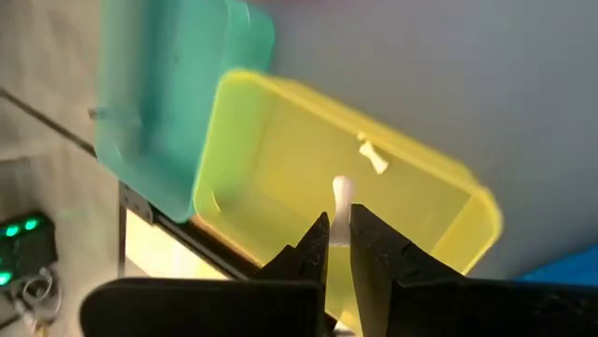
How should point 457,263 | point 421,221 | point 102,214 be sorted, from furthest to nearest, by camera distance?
point 102,214, point 421,221, point 457,263

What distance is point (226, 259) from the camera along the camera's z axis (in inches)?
12.73

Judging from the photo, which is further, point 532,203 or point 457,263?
point 532,203

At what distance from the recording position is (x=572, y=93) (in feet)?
0.55

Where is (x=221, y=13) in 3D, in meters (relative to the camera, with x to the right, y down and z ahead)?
(-0.069, -0.137, 0.260)

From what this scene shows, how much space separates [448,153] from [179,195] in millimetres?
238

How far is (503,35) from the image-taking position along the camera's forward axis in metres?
0.17

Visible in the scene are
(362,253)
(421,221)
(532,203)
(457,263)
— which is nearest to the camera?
(362,253)

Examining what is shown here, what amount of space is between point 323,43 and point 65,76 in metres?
2.18

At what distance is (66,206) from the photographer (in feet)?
7.53

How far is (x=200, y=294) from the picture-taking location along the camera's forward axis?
0.04 m

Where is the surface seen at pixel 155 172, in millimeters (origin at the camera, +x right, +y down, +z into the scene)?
(-151, 1, 311)

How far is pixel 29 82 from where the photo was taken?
202.2 centimetres

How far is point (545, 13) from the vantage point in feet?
0.54

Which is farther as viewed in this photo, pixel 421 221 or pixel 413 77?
pixel 421 221

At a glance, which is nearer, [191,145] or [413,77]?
[413,77]

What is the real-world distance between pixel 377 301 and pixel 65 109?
241.6cm

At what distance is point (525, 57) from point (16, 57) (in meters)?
2.83

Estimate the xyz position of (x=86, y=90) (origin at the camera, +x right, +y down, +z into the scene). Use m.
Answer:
(-1.254, -0.473, 1.744)

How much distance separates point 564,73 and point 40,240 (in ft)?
10.80

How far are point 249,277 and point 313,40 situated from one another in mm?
231

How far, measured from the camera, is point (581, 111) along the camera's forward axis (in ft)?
0.56

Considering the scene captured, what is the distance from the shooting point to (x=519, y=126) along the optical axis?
184mm
